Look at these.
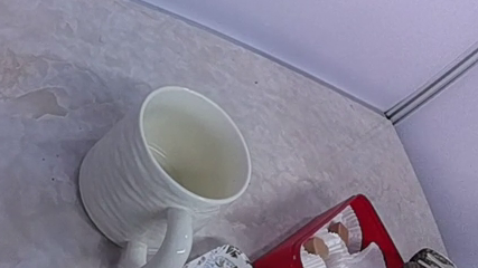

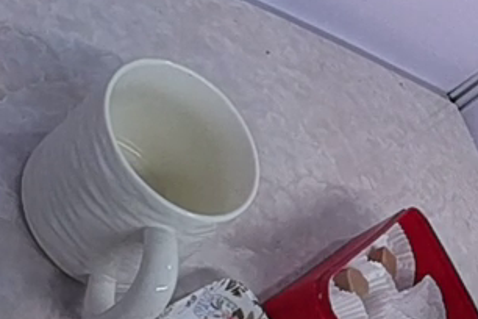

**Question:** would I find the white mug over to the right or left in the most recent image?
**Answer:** left

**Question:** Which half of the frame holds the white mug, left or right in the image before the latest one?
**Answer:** left

